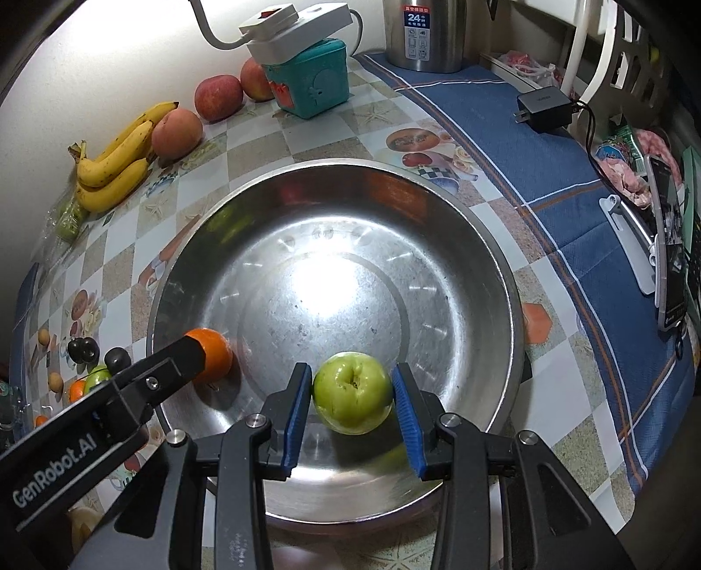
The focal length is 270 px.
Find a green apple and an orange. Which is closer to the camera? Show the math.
Green apple: pixel (353, 393), depth ~ 10.2 cm
Orange: pixel (215, 355), depth ~ 14.8 cm
Depths: 10.2 < 14.8
Answer: green apple
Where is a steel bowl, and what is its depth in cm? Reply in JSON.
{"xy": [333, 165], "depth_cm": 17.5}
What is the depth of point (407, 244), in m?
0.180
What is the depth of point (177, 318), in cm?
16.5
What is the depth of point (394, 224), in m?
0.182
